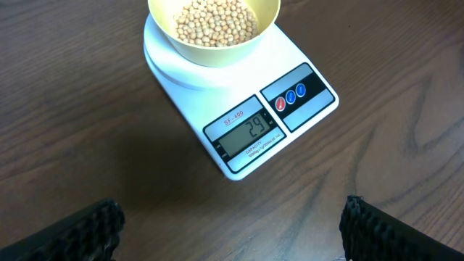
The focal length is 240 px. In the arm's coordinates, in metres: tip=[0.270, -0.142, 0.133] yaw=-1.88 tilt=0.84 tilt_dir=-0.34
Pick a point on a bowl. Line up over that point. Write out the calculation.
Bowl: pixel (206, 56)
Where the gripper would land: (226, 220)
Offset right in the picture ≈ -0.022 m
Offset up in the picture ≈ 0.135 m
Picture right, in the arm's axes = (cos(yaw), sin(yaw)) = (cos(-1.88), sin(-1.88)) = (-0.304, -0.953)
Picture up, in the arm's axes = (-sin(yaw), cos(yaw)) = (0.953, -0.304)
Move = offset right × picture right + offset up × picture up = -0.022 × (-0.304, -0.953) + 0.135 × (0.953, -0.304) = (0.135, -0.020) m
Target = tip + move = (0.270, -0.142) + (0.135, -0.020) = (0.405, -0.162) m
Length of the move = √(0.135² + (-0.020)²) = 0.136 m
Lined up to begin with (within 0.02 m)? 0.136 ≥ 0.02, so no
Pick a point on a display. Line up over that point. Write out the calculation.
Display: pixel (254, 127)
Where the gripper would land: (226, 220)
Offset right in the picture ≈ 0.025 m
Offset up in the picture ≈ 0.088 m
Picture right, in the arm's axes = (cos(yaw), sin(yaw)) = (cos(-1.88), sin(-1.88)) = (-0.304, -0.953)
Picture up, in the arm's axes = (-sin(yaw), cos(yaw)) = (0.953, -0.304)
Move = offset right × picture right + offset up × picture up = 0.025 × (-0.304, -0.953) + 0.088 × (0.953, -0.304) = (0.076, -0.051) m
Target = tip + move = (0.270, -0.142) + (0.076, -0.051) = (0.346, -0.193) m
Length of the move = √(0.076² + (-0.051)²) = 0.092 m
Lined up to begin with (within 0.02 m)? 0.092 ≥ 0.02, so no
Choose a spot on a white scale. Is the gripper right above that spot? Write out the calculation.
White scale: pixel (250, 104)
Where the gripper would land: (226, 220)
Offset right in the picture ≈ 0.022 m
Offset up in the picture ≈ 0.113 m
Picture right, in the arm's axes = (cos(yaw), sin(yaw)) = (cos(-1.88), sin(-1.88)) = (-0.304, -0.953)
Picture up, in the arm's axes = (-sin(yaw), cos(yaw)) = (0.953, -0.304)
Move = offset right × picture right + offset up × picture up = 0.022 × (-0.304, -0.953) + 0.113 × (0.953, -0.304) = (0.101, -0.055) m
Target = tip + move = (0.270, -0.142) + (0.101, -0.055) = (0.371, -0.197) m
Length of the move = √(0.101² + (-0.055)²) = 0.115 m
Lined up (within 0.02 m)? 0.115 ≥ 0.02, so no
